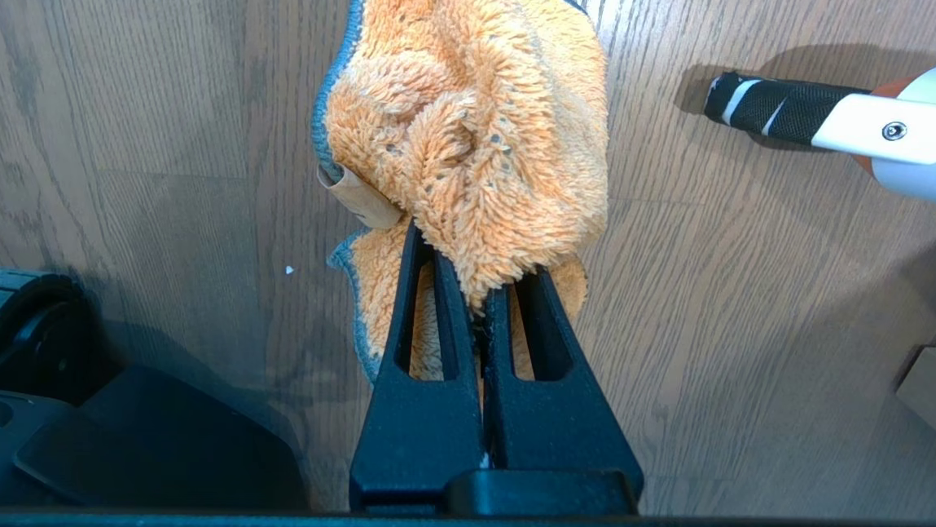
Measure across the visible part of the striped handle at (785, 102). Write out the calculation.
Physical span ≈ 3.5 cm
Edges: (781, 139), (788, 80)
Apparent span = √((788 − 781)² + (139 − 80)²) = 59 px
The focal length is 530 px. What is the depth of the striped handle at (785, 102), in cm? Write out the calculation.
Depth = focal length × physical span ÷ apparent span = 530 × 3.5 ÷ 59 = 31.4 cm
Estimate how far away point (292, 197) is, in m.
0.434
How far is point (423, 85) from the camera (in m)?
0.127
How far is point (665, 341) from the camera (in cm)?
48.3
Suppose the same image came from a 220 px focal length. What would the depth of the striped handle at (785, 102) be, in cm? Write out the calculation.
Depth = focal length × physical span ÷ apparent span = 220 × 3.5 ÷ 59 = 13.1 cm
